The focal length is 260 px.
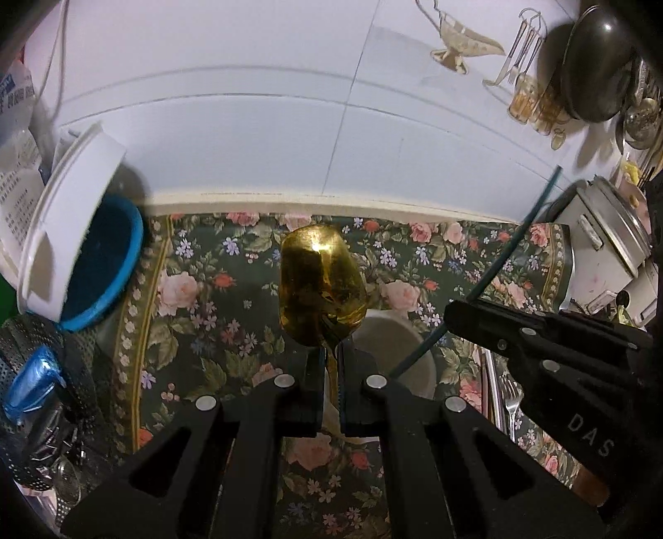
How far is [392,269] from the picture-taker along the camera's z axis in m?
0.334

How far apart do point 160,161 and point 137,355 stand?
0.704 feet

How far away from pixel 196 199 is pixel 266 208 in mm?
91

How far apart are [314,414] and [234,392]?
0.169 m

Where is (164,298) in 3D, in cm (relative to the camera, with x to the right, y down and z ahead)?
(-18.3, 3.4, 23.3)

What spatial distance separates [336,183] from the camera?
314 mm

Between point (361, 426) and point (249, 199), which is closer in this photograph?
point (361, 426)

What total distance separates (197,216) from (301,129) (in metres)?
0.167

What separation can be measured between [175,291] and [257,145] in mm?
184

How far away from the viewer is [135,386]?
17.0cm

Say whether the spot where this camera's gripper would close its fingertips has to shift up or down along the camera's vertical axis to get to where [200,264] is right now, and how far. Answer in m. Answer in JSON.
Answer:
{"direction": "up", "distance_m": 0.038}

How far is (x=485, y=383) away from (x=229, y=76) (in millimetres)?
447

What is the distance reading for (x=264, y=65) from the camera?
0.177 meters

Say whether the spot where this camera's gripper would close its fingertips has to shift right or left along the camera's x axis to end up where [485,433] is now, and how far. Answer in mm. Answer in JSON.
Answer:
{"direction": "right", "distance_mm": 42}

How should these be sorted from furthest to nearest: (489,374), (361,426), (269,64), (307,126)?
(489,374)
(307,126)
(269,64)
(361,426)

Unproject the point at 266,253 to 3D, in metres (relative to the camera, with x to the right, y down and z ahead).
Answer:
(-0.079, -0.016, 0.300)

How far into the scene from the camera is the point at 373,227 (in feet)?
1.169

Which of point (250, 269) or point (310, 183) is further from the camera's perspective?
point (310, 183)

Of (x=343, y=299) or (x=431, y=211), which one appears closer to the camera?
(x=343, y=299)

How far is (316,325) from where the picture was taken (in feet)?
0.294

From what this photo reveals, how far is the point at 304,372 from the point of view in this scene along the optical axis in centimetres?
8.6

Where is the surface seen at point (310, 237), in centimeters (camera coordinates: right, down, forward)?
(-0.7, -1.0, 8.2)

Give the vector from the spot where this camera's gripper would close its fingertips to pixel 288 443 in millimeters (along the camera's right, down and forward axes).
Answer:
(-38, 120, 53)

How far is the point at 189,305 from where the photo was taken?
23.7cm

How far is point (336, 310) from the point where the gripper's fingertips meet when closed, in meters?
0.048

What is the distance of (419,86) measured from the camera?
21.5 centimetres

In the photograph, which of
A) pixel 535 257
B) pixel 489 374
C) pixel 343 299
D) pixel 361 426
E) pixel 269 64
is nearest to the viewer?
pixel 361 426
